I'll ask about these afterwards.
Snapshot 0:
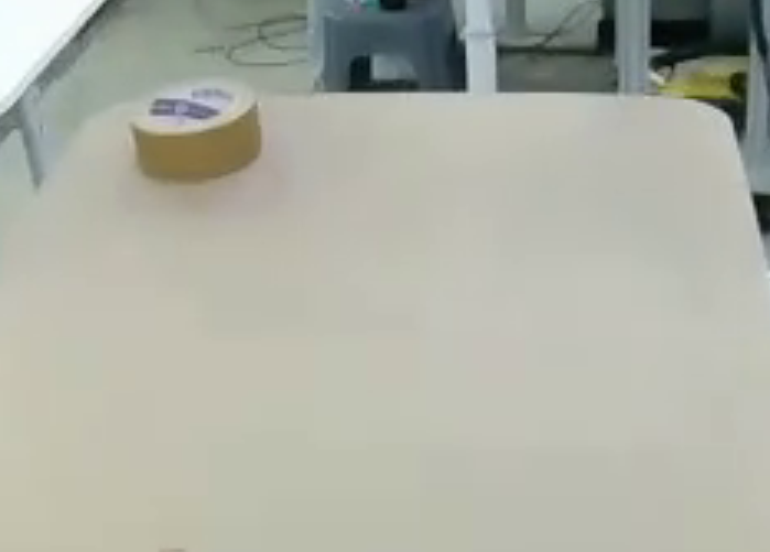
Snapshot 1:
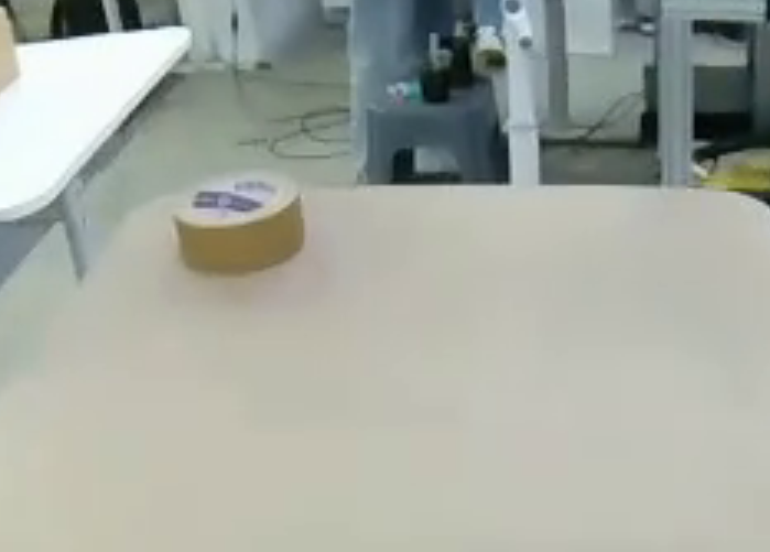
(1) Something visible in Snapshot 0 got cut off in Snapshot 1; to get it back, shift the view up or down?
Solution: down
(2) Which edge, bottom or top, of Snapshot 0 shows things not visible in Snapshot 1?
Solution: bottom
